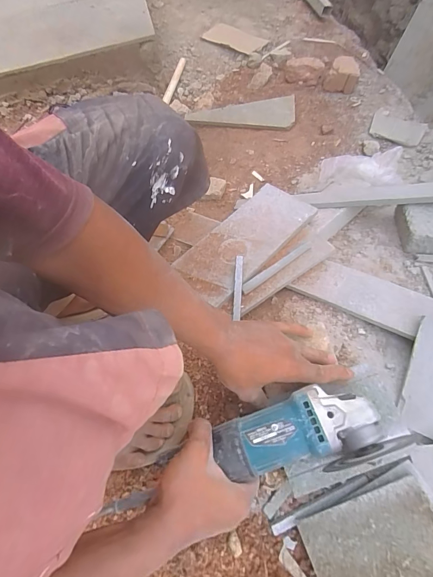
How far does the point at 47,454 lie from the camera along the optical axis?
0.125 m

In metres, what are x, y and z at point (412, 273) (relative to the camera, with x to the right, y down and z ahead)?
(0.337, -0.039, 0.605)

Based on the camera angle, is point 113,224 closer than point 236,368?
Yes

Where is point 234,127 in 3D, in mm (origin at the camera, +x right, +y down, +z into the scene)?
(46, -445, 849)

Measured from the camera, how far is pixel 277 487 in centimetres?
49.9

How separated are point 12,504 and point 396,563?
46.6 centimetres

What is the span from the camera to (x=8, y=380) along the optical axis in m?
0.116

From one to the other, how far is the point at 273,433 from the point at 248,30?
1265 mm

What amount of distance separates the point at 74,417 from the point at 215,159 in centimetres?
78.4

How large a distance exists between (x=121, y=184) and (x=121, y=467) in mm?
367

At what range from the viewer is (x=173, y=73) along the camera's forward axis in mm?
945

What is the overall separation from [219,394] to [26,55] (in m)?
1.021

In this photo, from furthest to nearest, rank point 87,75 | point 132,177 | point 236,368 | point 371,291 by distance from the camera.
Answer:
point 87,75 > point 371,291 > point 236,368 > point 132,177

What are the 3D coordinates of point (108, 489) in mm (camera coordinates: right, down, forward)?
(-141, 245, 488)

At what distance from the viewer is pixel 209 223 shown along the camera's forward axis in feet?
2.324

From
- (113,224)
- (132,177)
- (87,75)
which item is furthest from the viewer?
(87,75)

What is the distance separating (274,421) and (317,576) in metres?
0.191

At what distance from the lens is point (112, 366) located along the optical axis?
14.3cm

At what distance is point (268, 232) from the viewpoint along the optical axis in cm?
62.8

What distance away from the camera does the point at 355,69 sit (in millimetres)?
830

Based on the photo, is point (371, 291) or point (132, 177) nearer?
point (132, 177)

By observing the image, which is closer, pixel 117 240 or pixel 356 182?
pixel 117 240

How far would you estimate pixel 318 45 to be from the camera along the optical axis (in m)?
0.981
